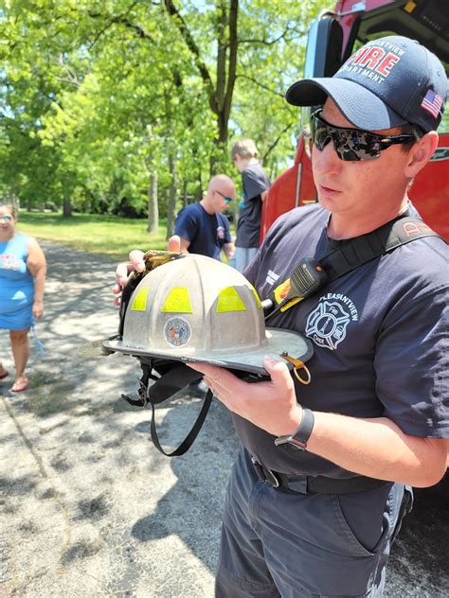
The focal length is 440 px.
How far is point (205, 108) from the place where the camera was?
35.7 feet

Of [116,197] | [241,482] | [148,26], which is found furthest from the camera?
[116,197]

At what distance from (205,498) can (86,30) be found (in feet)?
34.2

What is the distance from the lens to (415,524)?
2811 millimetres

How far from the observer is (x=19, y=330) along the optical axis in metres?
4.47

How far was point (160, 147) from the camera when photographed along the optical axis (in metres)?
10.4

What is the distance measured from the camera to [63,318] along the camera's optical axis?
7.22m

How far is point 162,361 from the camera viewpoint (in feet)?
4.50

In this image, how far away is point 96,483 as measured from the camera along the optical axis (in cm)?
314

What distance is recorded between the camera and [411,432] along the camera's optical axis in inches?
40.9

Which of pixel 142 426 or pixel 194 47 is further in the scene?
pixel 194 47

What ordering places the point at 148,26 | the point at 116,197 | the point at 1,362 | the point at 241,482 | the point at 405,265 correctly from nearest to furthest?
the point at 405,265, the point at 241,482, the point at 1,362, the point at 148,26, the point at 116,197

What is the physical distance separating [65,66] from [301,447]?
1837 cm

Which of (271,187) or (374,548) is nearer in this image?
(374,548)

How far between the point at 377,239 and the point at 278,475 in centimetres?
78

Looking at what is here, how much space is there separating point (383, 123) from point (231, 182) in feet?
10.7

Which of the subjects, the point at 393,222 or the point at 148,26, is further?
the point at 148,26

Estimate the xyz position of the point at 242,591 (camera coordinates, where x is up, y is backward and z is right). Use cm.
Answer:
(-110, -164, 7)

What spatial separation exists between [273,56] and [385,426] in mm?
13854

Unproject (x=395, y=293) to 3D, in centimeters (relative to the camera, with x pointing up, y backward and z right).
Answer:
(1, -109, 43)

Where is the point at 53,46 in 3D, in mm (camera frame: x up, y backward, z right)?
(5788, -10031, -3920)

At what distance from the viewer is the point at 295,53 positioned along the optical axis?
1348cm

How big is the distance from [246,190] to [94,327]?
347cm
